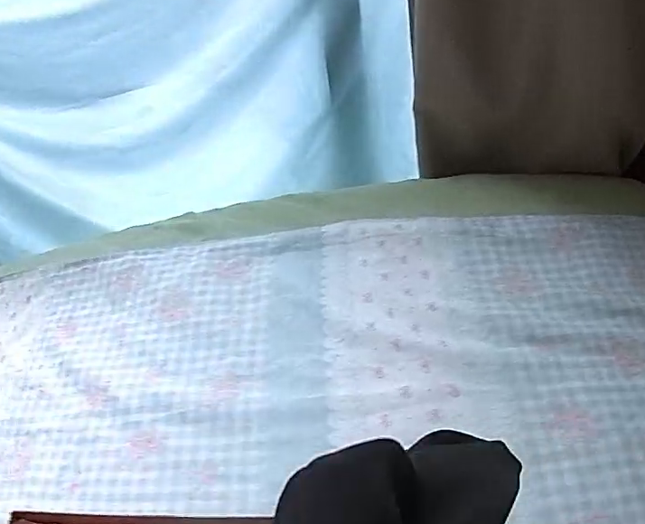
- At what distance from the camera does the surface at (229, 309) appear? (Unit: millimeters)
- Approximately 676 millimeters.
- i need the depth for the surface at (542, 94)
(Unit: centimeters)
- About 75.3 centimeters from the camera.
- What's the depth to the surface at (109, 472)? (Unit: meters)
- The camera is 0.517 meters from the surface at (109, 472).
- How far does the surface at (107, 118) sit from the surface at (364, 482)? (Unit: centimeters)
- I'd say 105.7 centimeters.
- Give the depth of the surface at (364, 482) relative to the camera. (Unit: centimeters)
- Estimated at 9.4 centimeters.
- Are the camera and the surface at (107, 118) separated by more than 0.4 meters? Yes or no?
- Yes
